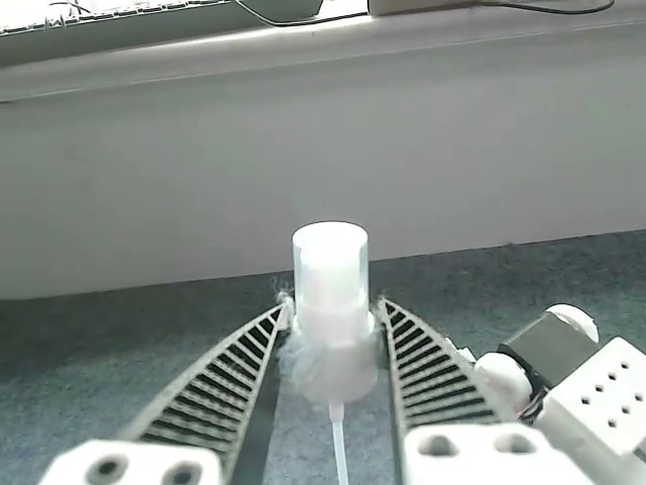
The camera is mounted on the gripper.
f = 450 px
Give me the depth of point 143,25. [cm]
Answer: About 39 cm from the camera.
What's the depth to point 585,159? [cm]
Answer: Approximately 48 cm.
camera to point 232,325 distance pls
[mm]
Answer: About 491 mm from the camera.
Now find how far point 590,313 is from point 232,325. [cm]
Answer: It's about 36 cm.
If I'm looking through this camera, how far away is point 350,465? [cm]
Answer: That's 35 cm.
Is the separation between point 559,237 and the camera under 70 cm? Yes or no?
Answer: Yes.
